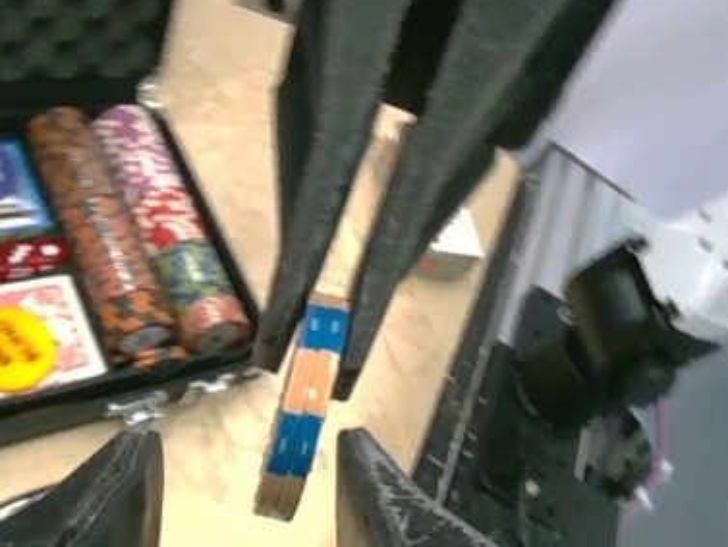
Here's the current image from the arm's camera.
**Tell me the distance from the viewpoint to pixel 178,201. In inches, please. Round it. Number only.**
20

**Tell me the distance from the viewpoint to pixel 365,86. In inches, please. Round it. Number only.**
5

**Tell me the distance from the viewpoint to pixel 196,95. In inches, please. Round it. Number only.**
25

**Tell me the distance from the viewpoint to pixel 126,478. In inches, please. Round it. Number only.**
4

